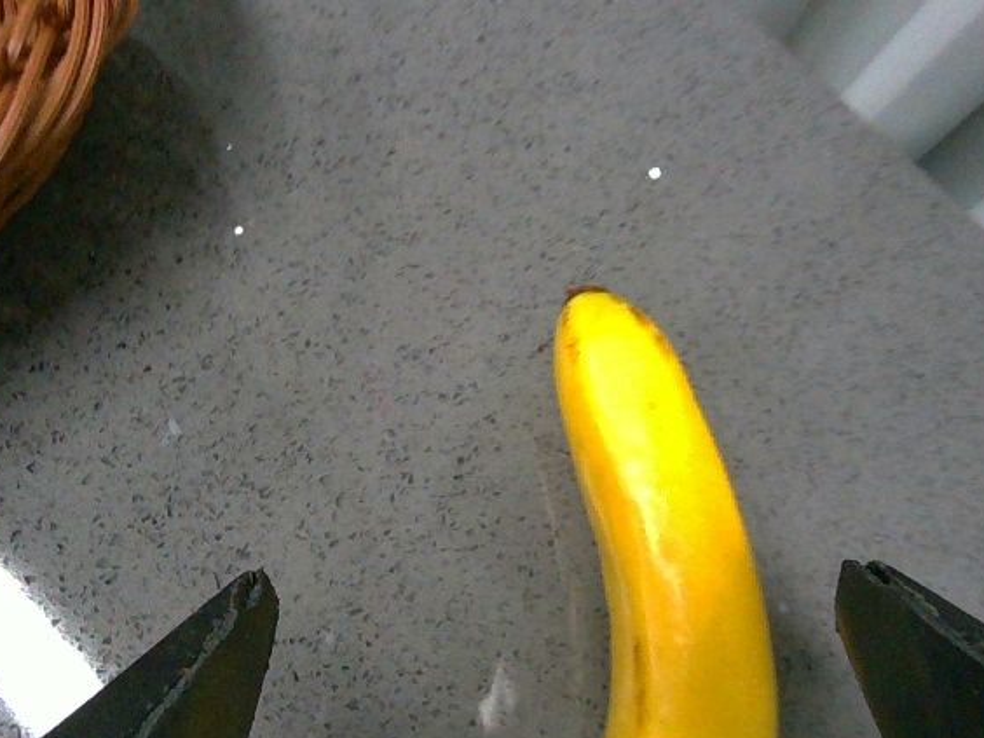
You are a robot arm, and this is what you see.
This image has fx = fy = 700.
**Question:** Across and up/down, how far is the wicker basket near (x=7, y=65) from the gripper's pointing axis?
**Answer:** It's 11.6 centimetres left and 6.3 centimetres up in the gripper's frame.

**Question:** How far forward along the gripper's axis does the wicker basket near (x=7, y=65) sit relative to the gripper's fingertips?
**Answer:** 10.2 centimetres ahead.

